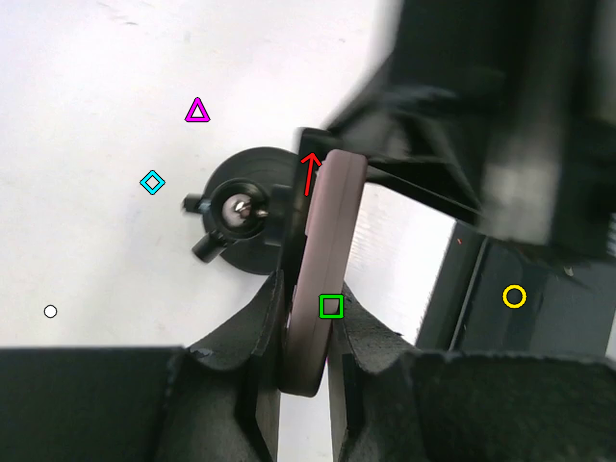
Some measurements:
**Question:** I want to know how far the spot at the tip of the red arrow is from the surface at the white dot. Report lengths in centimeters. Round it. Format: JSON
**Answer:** {"result_cm": 34}

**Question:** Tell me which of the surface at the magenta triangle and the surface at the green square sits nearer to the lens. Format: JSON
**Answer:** {"result": "surface at the green square"}

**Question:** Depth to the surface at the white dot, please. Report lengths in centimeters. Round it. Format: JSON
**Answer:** {"result_cm": 35}

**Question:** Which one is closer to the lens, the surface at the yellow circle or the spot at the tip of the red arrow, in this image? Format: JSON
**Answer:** {"result": "spot at the tip of the red arrow"}

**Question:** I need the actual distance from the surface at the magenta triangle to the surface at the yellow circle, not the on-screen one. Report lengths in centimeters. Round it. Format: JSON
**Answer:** {"result_cm": 36}

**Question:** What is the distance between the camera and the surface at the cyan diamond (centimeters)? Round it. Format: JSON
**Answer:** {"result_cm": 38}

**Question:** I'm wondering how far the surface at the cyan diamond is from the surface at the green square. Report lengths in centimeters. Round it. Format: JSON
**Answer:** {"result_cm": 32}

